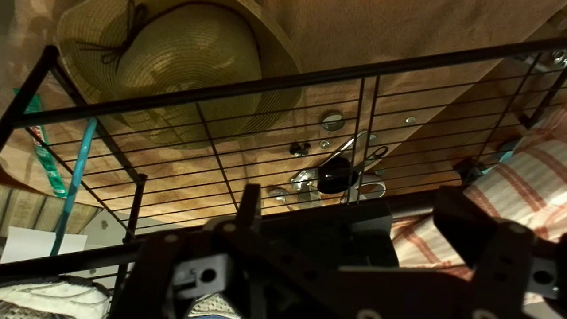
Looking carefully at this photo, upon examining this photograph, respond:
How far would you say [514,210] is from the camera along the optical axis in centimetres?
23.0

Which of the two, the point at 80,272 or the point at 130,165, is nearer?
the point at 80,272

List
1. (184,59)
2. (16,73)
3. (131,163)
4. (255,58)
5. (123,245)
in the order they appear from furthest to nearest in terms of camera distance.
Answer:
1. (131,163)
2. (16,73)
3. (255,58)
4. (184,59)
5. (123,245)

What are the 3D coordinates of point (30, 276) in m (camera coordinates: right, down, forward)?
(-0.178, 0.081, 0.227)

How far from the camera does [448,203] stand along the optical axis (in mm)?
146

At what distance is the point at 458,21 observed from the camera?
462 mm

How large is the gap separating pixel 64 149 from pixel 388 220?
1.851 feet

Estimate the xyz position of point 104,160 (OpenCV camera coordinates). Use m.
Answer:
(-0.322, -0.001, 0.578)

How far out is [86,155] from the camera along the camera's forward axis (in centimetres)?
28.4

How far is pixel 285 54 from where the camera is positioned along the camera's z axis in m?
0.410

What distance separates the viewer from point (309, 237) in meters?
0.215

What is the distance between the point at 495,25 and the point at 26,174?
82.9 centimetres

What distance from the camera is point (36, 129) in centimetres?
50.2

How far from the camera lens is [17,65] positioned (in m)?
0.443

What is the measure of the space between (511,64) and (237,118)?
1.513ft

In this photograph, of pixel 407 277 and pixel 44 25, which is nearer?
pixel 407 277

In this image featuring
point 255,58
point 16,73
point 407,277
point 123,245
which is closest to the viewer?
point 407,277

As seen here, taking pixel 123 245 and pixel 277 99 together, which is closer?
pixel 123 245

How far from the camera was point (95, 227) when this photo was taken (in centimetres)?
173.8

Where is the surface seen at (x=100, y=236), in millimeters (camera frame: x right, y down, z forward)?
(-978, 403, 1715)

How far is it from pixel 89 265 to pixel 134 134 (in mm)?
352

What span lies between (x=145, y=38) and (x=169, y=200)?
1.380 feet

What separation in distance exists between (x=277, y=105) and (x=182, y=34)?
0.554 feet
